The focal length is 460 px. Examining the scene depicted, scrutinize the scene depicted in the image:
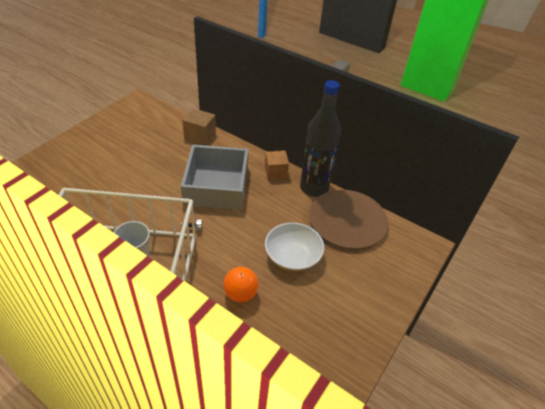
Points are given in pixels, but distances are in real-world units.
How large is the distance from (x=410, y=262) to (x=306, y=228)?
241 mm

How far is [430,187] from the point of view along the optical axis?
4.645 feet

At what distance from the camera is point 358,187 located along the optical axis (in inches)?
62.23

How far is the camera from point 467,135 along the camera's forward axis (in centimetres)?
124.9

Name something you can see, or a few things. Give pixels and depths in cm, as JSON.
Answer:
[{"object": "bin", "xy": [216, 175], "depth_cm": 121.2}, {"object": "bowl", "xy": [294, 246], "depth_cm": 106.0}, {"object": "bottle", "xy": [321, 145], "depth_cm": 106.3}, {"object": "plate", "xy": [348, 218], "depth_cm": 113.1}]

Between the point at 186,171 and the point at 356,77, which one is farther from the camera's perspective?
the point at 356,77

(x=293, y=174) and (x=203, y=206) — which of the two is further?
(x=293, y=174)

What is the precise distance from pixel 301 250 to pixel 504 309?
1.374 meters

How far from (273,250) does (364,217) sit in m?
0.249

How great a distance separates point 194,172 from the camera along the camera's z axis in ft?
3.982

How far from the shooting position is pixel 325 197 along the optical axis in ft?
3.821

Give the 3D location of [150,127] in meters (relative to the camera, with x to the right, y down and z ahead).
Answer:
(-0.357, -0.225, 1.341)

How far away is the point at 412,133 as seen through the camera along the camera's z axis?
1.341 meters

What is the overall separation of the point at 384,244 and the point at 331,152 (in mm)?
245

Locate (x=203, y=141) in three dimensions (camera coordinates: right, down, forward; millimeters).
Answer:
(-194, -177, 1286)

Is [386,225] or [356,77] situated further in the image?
[356,77]

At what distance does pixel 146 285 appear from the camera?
0.302m

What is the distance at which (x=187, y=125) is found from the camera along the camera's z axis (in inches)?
49.96
